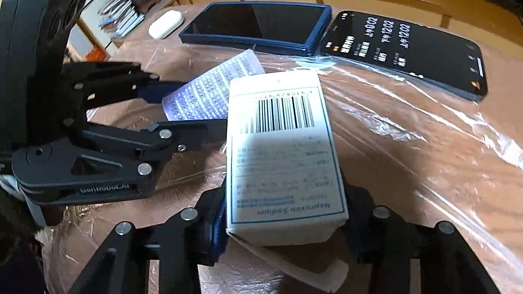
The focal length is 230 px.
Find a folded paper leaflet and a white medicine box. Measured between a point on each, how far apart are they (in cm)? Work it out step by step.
Folded paper leaflet: at (331, 277), depth ≈ 9.5 cm
White medicine box: at (282, 148), depth ≈ 9.1 cm
Gap in the image plane ≈ 7.5 cm
Depth gap = 9.5 − 9.1 = 0.4 cm
Total distance = √(gap in the image plane² + depth gap²) = √(7.5² + 0.4²) = 7.5 cm
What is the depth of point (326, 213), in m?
0.07
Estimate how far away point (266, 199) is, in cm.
8.0
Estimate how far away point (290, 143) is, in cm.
9.2
